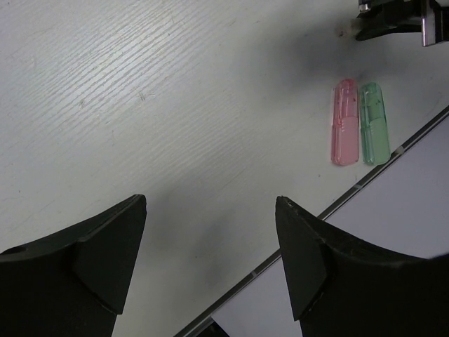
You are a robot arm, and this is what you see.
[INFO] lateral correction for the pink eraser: right
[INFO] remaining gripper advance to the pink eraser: 130 millimeters
